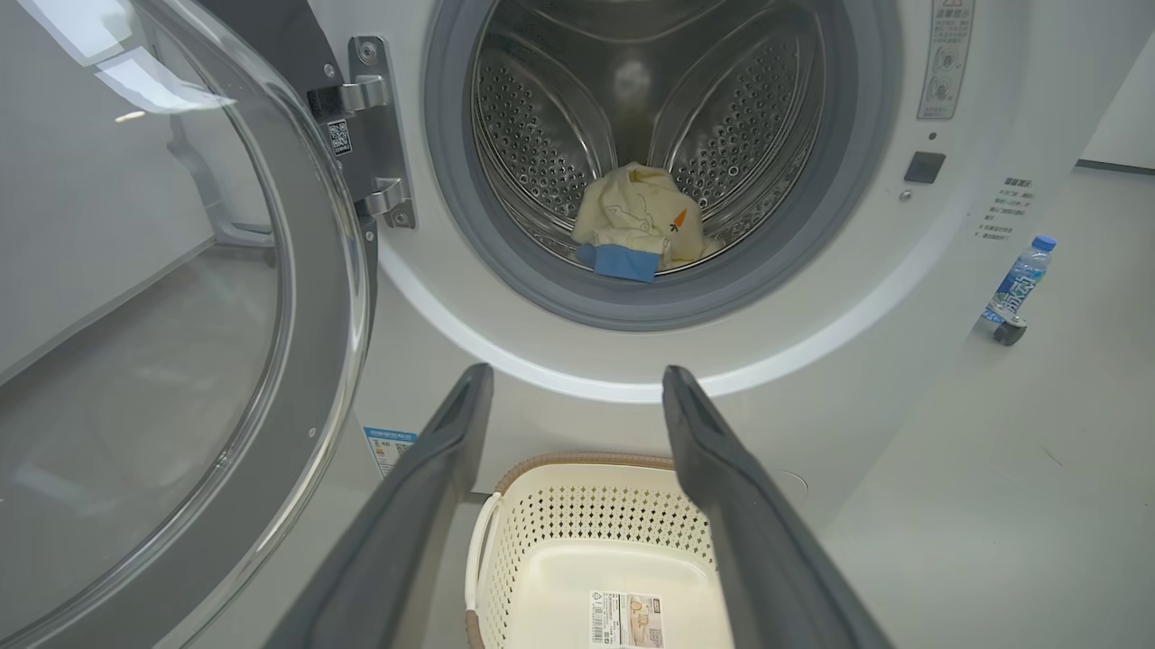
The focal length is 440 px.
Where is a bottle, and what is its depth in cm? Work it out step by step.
Location: (1032, 262)
Edges: (993, 321), (1050, 238)
Apparent span = sqrt((1050 - 993)^2 + (321 - 238)^2) = 101 px
Physical span ≈ 20.8 cm
Distance from the camera = focal length * physical span / apparent span = 440 * 20.8 / 101 = 90.6 cm
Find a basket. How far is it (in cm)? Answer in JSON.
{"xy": [591, 573], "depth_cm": 50.0}
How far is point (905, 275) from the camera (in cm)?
33.5
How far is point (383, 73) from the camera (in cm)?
29.1
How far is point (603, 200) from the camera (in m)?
0.532
